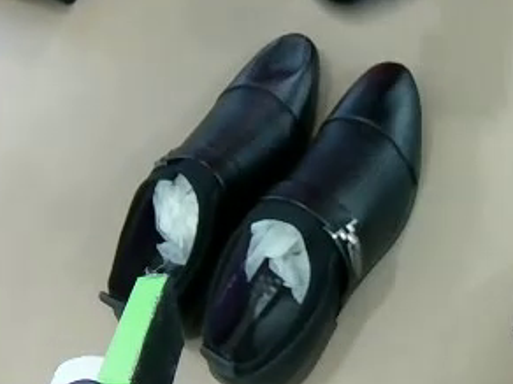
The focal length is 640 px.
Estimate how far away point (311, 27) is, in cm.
57.8
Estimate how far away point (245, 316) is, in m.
0.39
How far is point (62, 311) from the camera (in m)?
0.51
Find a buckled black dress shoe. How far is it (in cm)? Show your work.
Position in the image: (341, 209)
Edges: (267, 194), (373, 264)
Size in the image = sqrt((373 - 267)^2 + (264 - 194)^2) = 127 px
Actual size ≈ 8.8 cm
Distance = focal length * actual size / size in the image = 640 * 8.8 / 127 = 44.3 cm
